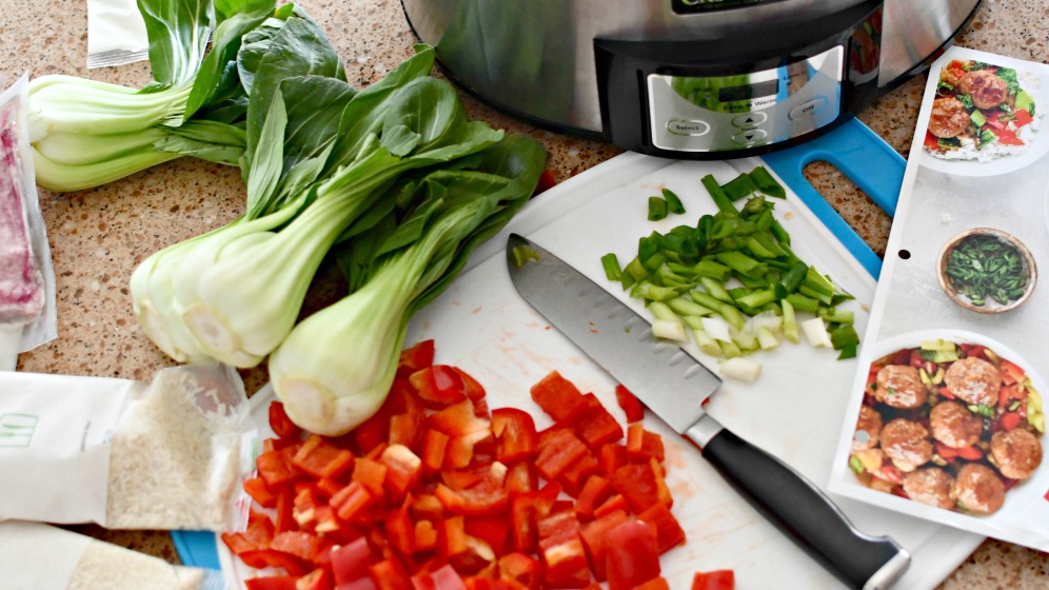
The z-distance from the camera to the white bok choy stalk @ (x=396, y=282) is 0.875 meters.
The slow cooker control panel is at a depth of 0.899 meters.
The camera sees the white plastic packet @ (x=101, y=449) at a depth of 0.853 meters.
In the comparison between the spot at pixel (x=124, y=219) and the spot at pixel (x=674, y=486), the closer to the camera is the spot at pixel (x=674, y=486).
